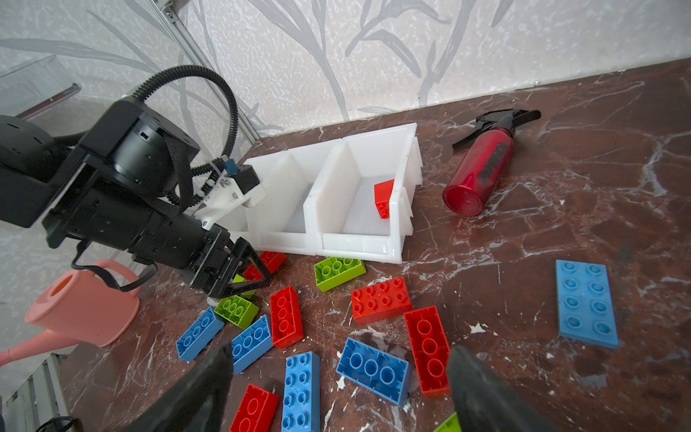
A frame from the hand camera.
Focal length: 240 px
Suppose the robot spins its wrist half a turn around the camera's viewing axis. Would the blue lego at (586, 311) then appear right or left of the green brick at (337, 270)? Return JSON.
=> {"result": "left"}
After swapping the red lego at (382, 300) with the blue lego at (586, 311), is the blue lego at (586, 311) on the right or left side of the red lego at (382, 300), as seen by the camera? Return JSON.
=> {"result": "left"}
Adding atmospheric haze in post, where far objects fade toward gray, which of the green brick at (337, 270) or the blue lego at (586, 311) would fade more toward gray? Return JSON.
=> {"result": "the green brick"}
